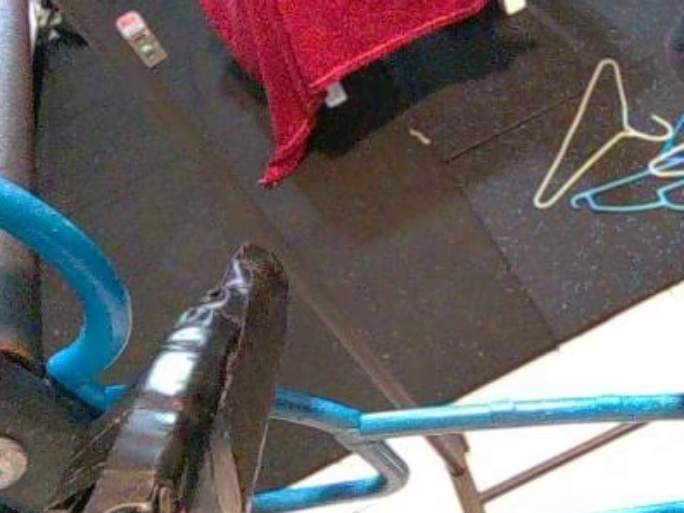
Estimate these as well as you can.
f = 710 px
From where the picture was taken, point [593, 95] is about 115.8 cm away.
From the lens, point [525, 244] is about 105.4 cm away.
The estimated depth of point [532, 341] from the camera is 96.8 cm.
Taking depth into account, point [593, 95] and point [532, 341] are 46.8 cm apart.
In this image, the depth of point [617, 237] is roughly 99.7 cm.
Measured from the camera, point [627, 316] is 93.6 cm away.
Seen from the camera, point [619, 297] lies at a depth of 94.8 cm.
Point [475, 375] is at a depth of 97.7 cm.
